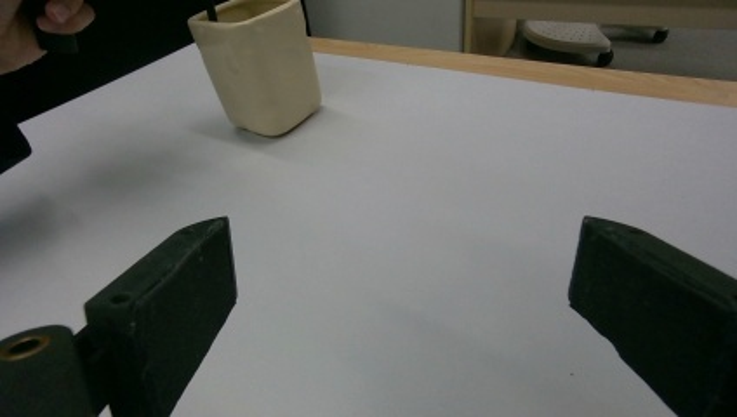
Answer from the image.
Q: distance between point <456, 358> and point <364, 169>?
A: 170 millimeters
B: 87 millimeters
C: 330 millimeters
A
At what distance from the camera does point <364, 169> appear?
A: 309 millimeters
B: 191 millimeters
A
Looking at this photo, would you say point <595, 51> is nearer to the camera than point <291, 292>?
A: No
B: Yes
A
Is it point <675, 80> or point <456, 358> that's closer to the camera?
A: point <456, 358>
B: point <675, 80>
A
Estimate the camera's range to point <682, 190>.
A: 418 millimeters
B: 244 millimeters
B
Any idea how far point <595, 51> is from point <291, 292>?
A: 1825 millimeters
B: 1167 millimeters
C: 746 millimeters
A
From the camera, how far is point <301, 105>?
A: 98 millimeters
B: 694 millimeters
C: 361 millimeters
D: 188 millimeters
C
